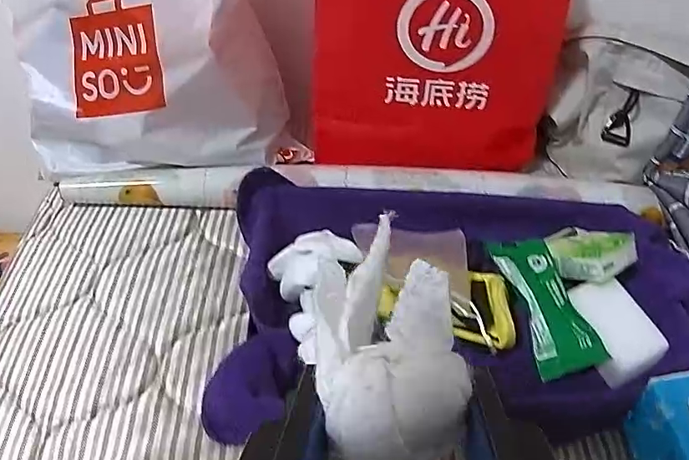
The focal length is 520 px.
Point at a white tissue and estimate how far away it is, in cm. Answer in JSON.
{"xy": [396, 399], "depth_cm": 9.8}
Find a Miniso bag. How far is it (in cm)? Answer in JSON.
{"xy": [141, 44], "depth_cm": 34.5}
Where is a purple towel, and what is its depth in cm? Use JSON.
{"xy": [247, 387], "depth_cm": 28.1}
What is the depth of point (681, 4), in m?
0.529
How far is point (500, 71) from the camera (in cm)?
45.2
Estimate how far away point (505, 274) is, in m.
0.384
